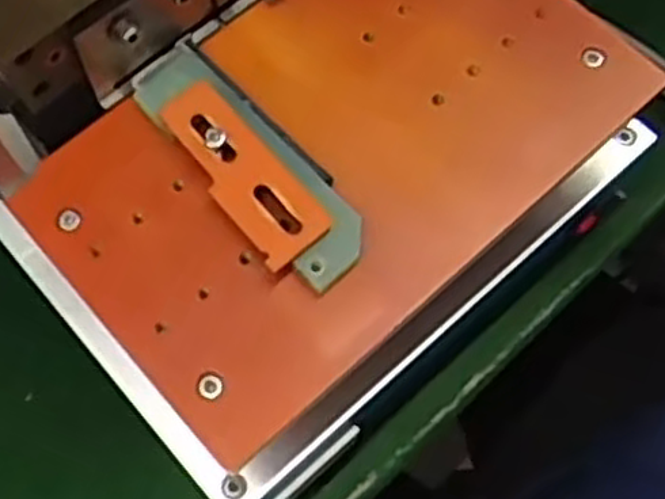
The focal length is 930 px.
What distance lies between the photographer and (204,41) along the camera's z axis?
1.233 ft

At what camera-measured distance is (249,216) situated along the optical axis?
337mm

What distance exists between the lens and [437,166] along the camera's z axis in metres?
0.367

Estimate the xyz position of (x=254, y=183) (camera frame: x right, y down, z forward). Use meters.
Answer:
(-0.029, -0.025, 0.341)

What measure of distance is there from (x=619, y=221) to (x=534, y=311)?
0.209 ft

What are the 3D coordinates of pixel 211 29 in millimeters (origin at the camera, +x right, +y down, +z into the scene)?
(-50, -91, 378)

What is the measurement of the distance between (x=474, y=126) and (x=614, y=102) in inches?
2.17

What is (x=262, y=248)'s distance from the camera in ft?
1.095

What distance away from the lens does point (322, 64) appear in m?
0.372

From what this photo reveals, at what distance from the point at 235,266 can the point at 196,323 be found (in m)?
0.025

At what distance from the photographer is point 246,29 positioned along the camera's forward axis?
1.234ft

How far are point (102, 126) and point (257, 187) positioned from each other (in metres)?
0.070

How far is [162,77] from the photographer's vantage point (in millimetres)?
360

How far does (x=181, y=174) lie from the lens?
354 mm

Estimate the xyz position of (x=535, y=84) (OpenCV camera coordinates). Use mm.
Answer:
(80, -66, 370)

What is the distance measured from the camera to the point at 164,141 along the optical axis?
0.356m

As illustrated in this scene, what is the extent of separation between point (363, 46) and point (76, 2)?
0.121 meters

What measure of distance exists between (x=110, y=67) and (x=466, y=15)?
147mm
